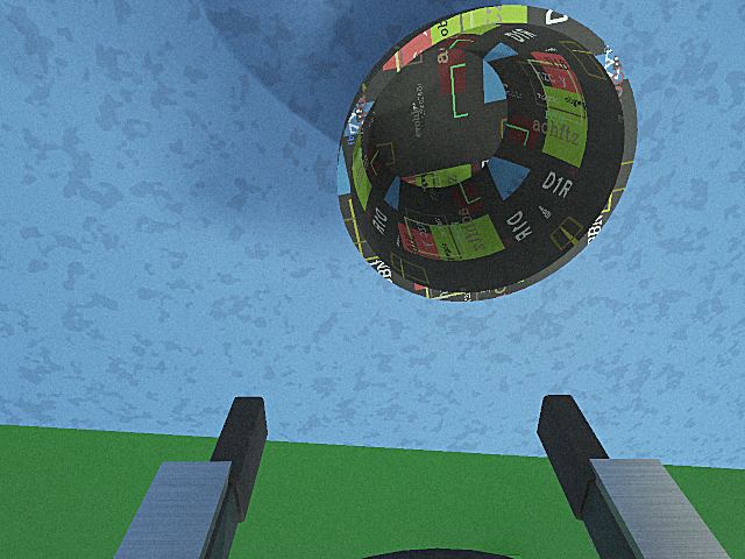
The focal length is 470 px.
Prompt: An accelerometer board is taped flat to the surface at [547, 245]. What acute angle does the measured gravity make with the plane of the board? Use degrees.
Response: 5°.

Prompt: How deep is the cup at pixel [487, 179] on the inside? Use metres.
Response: 0.064m.

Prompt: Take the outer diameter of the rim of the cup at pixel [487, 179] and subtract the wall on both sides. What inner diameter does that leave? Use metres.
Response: 0.086m.

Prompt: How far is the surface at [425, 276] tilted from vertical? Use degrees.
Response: 4°.

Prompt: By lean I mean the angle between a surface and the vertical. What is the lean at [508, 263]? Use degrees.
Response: 7°.

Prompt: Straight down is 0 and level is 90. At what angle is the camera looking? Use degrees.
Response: 34°.

